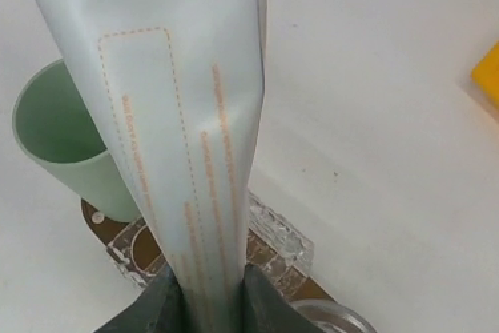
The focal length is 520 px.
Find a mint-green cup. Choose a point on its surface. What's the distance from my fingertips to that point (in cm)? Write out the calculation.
Where the fingertips would meet: at (213, 275), depth ≈ 14.9 cm
Mint-green cup: at (55, 131), depth ≈ 37.9 cm
Ahead = object depth - fingertip depth = 37.9 - 14.9 = 23.0 cm
Right of the fingertips ≈ -11.8 cm
Down from the fingertips ≈ -7.8 cm
Distance = sqrt(ahead^2 + right^2 + down^2) = sqrt(23.0^2 + (-11.8)^2 + (-7.8)^2) = 27.0 cm
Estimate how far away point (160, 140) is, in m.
0.11
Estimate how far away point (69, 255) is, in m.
0.46
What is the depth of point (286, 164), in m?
0.47
